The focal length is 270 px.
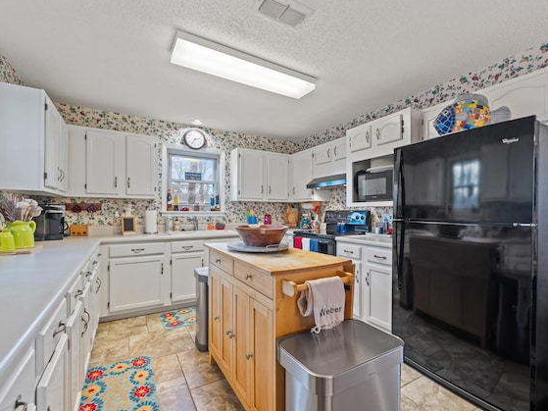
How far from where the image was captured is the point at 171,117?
365cm

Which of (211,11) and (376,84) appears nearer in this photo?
(211,11)

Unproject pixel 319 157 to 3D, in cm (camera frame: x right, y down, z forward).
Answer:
(67, -71, 398)

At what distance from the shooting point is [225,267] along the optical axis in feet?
5.94

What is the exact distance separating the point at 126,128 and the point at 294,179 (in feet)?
8.26

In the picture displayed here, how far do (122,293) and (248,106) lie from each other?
101 inches

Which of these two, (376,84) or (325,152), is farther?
(325,152)

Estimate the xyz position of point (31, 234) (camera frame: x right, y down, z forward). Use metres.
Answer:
(-1.78, 0.22, 2.02)

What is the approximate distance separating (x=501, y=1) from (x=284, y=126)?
272 cm

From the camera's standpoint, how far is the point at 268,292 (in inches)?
51.6

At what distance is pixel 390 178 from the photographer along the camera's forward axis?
2866 mm

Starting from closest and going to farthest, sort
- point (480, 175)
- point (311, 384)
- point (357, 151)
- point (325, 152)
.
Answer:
point (311, 384) < point (480, 175) < point (357, 151) < point (325, 152)

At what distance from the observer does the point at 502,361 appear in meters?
1.55

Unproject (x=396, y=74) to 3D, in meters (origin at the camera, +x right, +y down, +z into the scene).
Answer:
(1.13, -1.21, 2.47)

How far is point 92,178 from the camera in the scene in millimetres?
3218

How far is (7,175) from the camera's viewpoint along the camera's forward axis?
212 cm

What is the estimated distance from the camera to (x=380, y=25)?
183 centimetres

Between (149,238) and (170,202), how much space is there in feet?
2.84

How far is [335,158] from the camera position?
3.67 metres

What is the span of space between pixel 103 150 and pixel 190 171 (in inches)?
46.1

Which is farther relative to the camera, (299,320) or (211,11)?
(211,11)

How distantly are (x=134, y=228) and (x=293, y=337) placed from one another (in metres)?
2.96

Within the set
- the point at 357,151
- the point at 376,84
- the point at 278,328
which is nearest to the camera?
the point at 278,328
